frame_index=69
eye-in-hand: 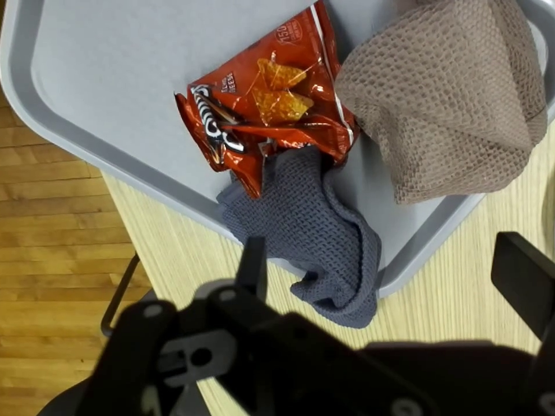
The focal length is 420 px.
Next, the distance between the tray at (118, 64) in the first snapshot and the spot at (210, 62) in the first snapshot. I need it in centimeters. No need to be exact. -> 8
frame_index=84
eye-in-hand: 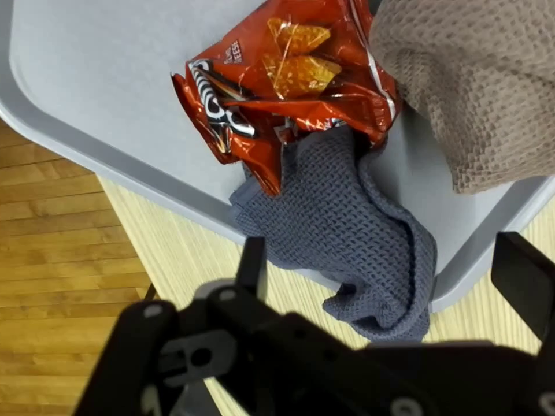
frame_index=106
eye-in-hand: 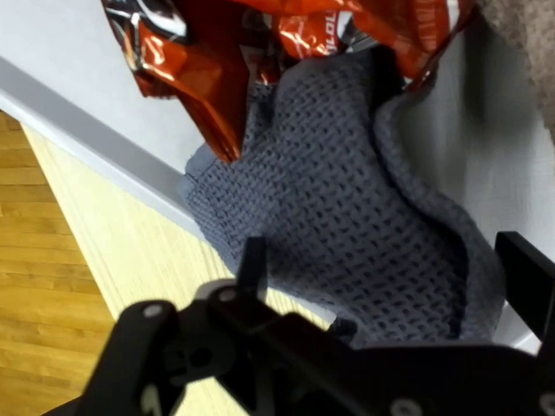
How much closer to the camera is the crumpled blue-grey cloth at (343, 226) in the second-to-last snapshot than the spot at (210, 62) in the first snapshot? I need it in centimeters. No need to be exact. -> 11
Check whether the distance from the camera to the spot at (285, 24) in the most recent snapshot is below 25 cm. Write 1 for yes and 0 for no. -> 1
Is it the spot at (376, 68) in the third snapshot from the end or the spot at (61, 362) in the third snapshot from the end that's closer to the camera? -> spot at (376, 68) in the third snapshot from the end
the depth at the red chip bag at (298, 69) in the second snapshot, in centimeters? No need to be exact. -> 24
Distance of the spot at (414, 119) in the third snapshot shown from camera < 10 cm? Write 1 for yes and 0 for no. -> 0
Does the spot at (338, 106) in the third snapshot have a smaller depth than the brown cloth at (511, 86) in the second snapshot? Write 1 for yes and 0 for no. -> 1
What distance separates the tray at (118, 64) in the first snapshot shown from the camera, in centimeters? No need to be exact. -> 37
